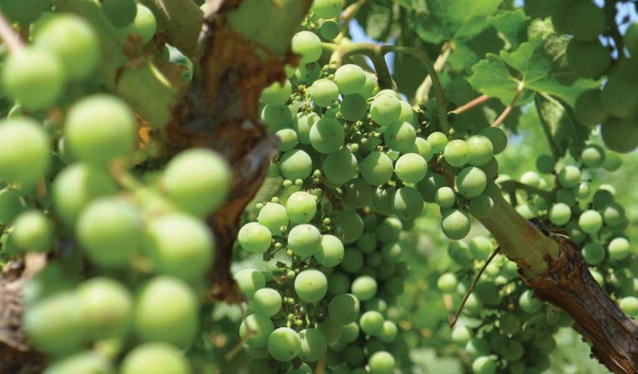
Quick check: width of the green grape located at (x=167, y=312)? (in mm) 16 mm
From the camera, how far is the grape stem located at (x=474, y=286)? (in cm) 52.8 cm
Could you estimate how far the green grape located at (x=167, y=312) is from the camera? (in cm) 29.3 cm
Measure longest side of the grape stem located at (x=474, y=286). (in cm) 3.9 cm
